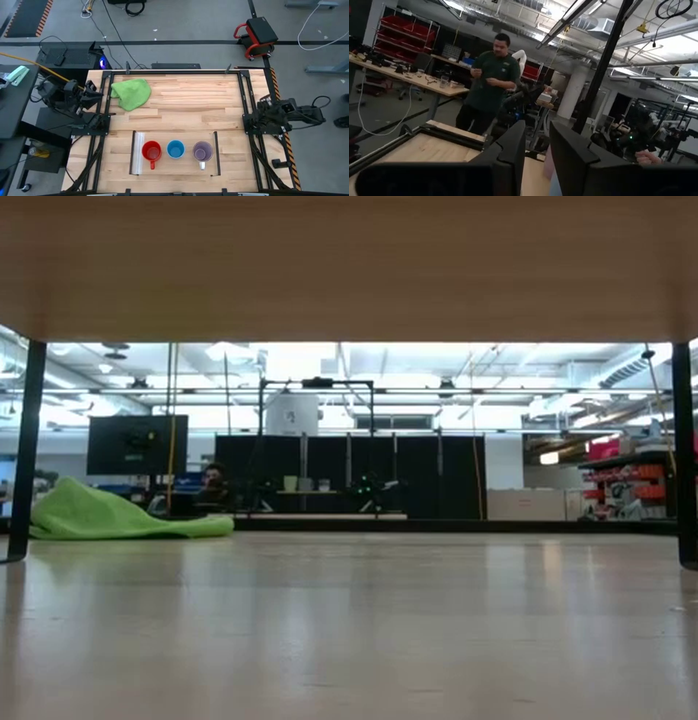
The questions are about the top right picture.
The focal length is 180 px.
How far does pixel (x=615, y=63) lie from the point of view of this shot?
about 15.7 feet
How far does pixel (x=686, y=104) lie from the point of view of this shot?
about 14.3 feet
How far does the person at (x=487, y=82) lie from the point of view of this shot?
about 5.8 feet
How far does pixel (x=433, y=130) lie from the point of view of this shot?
about 2.9 feet
